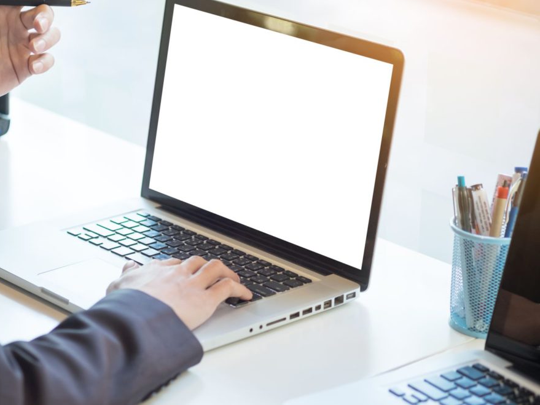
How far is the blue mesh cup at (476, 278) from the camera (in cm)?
152.4
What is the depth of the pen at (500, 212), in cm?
151.3
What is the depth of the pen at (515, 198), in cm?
151.2
